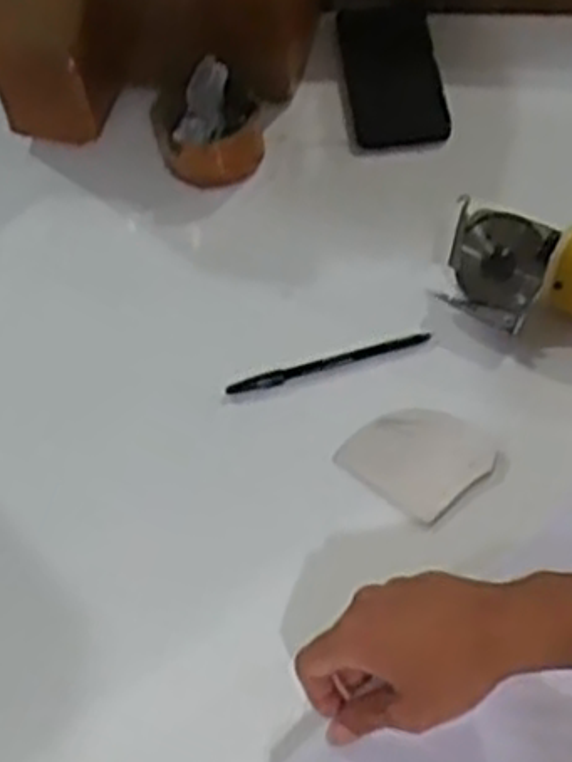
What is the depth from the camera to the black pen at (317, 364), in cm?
77.4
